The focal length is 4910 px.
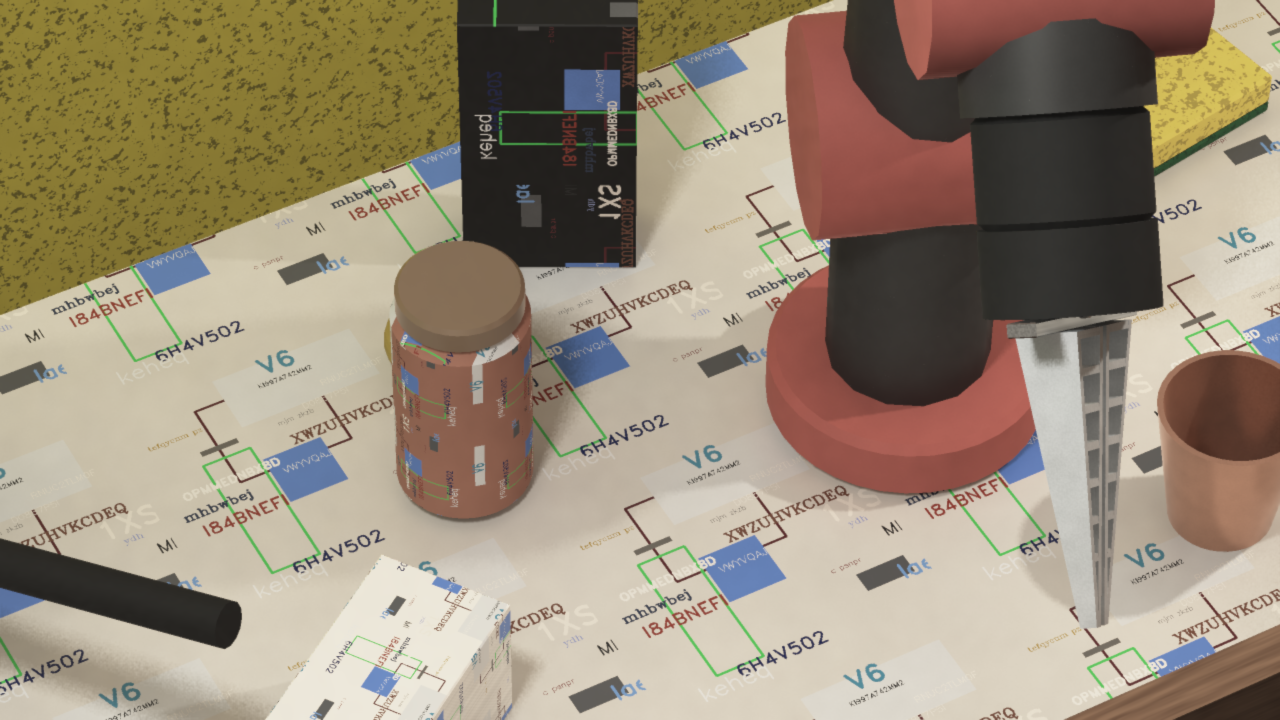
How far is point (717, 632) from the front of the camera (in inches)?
91.54

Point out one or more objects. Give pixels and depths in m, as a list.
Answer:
- box [549,129]: 2.412 m
- jar [462,379]: 2.291 m

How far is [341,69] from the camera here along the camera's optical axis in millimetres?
2992

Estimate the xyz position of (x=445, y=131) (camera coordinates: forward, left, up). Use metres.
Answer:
(3.078, 0.122, 0.143)

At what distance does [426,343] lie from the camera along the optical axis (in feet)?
7.487

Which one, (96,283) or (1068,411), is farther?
(96,283)

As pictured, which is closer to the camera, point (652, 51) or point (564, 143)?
point (564, 143)

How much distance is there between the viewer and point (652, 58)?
3130 mm

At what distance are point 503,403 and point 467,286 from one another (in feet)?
0.201

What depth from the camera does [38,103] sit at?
2882 mm

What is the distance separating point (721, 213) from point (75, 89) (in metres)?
0.538

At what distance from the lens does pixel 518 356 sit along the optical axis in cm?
230.1

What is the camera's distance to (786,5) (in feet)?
10.368

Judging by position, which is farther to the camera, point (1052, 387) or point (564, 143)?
point (564, 143)

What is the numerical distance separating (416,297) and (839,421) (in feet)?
0.736

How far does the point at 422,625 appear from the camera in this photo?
222.8 cm

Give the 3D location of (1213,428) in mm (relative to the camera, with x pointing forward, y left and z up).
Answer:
(2374, -277, -33)

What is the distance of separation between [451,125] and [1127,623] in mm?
868
